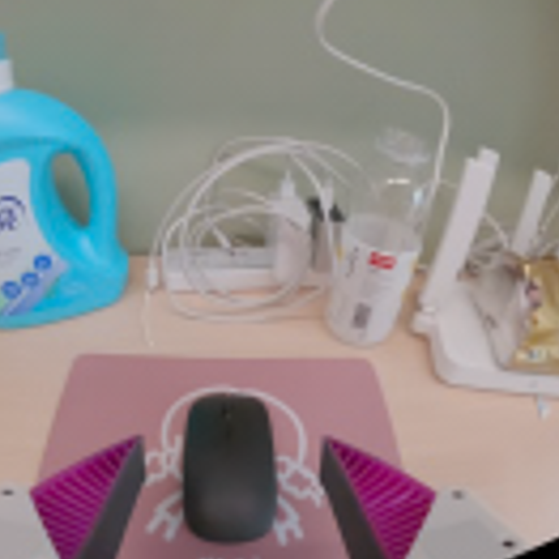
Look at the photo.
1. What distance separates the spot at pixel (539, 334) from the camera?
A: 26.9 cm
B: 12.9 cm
A
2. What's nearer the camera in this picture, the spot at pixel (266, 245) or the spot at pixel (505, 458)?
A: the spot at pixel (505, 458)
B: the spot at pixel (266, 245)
A
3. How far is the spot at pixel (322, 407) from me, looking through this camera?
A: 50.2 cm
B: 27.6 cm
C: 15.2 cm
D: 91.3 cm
B
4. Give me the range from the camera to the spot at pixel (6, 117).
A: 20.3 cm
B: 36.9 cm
A
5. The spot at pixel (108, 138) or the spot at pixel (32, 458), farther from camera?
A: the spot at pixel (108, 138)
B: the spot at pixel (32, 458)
A
